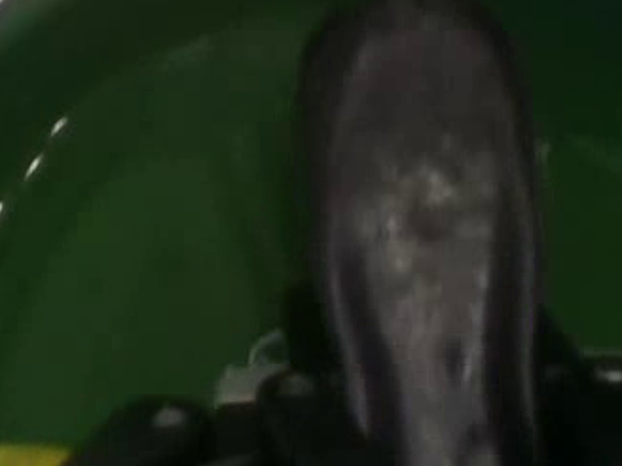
What distance is the surface at x=171, y=256 from the camera at (centimeters)?

22.9 centimetres

What distance is the surface at x=446, y=463 from the camera at (centimeters)?

14.7 centimetres

What distance is the surface at x=260, y=281 from the camera at (centimeters)?

22.6 centimetres

What distance is the surface at x=63, y=319 from the camera at (centimeters)?

23.3 centimetres

